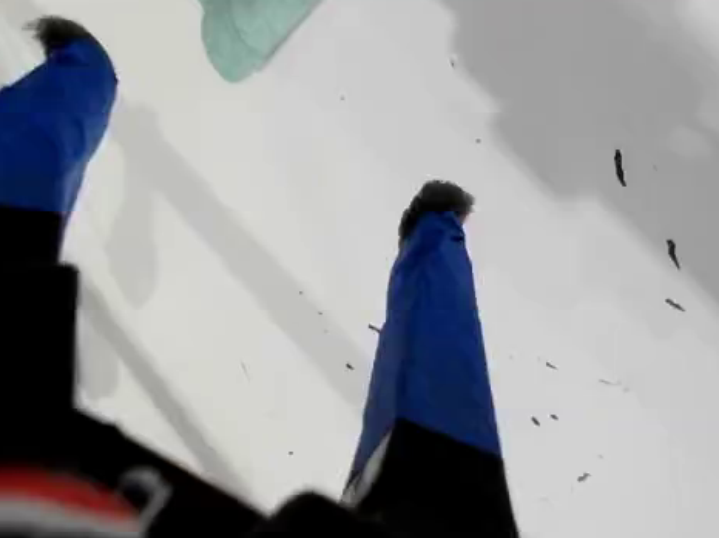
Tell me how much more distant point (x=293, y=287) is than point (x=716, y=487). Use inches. 4.5 inches
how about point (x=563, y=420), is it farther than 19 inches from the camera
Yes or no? No
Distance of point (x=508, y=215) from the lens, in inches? 8.8 inches
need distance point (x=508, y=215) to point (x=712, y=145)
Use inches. 2.5 inches
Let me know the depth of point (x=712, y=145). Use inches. 6.9 inches
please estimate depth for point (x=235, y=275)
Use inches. 14.0 inches
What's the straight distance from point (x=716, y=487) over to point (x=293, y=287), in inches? 7.1 inches
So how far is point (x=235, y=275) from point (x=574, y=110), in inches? 7.9 inches
